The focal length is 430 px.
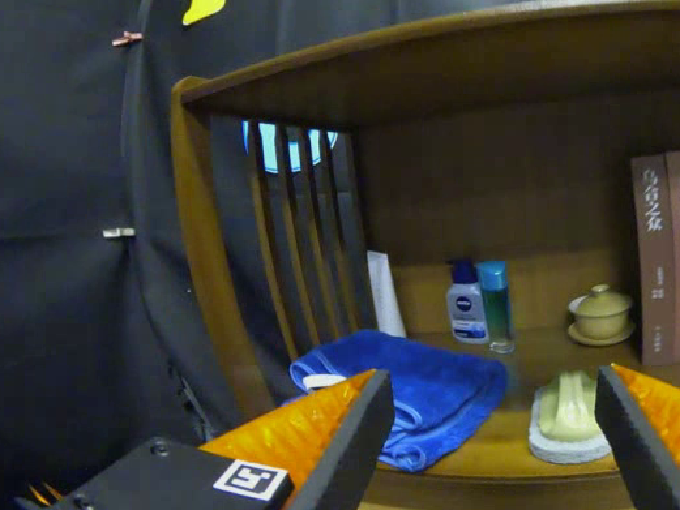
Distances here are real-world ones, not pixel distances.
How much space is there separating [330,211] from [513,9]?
1.279ft

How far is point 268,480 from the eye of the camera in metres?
0.080

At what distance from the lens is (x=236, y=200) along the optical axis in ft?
3.776

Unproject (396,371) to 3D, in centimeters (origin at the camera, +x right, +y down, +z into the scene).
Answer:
(4.9, 13.3, 41.3)

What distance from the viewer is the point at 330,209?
56.8 centimetres

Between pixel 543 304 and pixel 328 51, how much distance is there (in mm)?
486

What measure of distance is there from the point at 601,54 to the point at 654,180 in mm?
158

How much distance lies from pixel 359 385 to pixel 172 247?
4.149ft

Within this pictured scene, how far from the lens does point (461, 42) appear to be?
0.843 feet

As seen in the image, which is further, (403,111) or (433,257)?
(433,257)

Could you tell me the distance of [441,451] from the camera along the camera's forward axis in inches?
12.99

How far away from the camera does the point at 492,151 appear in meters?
0.549

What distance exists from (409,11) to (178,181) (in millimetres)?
823

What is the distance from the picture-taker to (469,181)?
573mm

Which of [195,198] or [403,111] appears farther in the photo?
[403,111]

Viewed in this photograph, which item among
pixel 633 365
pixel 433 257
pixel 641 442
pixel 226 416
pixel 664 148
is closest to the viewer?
pixel 641 442

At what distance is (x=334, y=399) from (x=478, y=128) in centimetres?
52.6

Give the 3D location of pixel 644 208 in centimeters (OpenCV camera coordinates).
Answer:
(29.2, -4.8, 33.7)

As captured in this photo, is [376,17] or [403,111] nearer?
[403,111]

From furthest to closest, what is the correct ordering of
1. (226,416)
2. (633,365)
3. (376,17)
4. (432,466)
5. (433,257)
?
(226,416)
(376,17)
(433,257)
(633,365)
(432,466)

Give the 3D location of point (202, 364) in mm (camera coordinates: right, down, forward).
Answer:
(-485, 416, 1351)

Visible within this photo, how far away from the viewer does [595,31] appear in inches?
8.72

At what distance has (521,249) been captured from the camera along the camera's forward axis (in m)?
0.559
